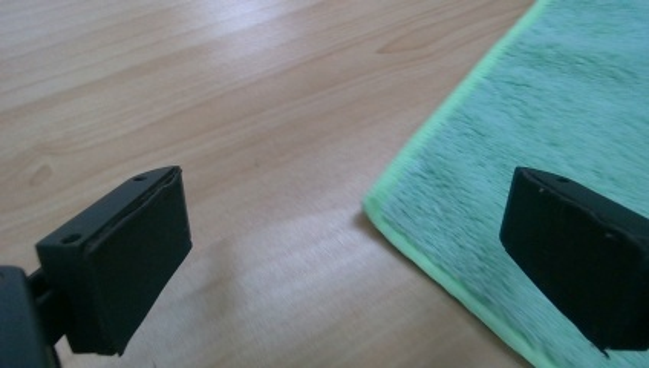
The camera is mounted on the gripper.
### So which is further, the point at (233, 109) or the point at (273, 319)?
the point at (233, 109)

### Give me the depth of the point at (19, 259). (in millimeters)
about 114 mm

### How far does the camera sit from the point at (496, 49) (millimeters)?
about 169 mm

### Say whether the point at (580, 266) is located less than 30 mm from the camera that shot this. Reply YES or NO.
NO

